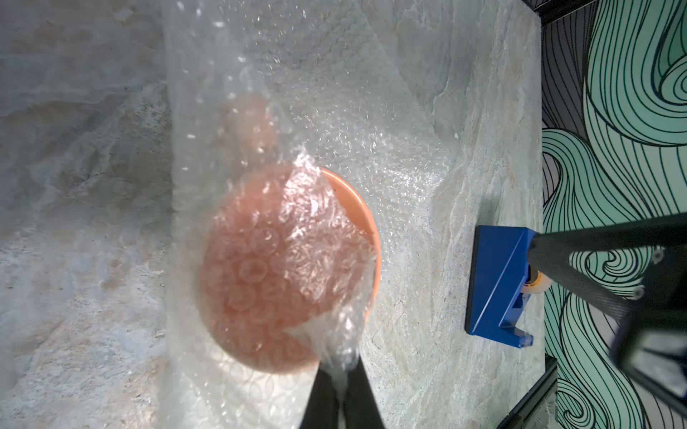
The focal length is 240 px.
To reach the blue tape dispenser, the hand has to go right.
Along the tool axis, the blue tape dispenser sits beyond the tool tip by 19.7 cm.
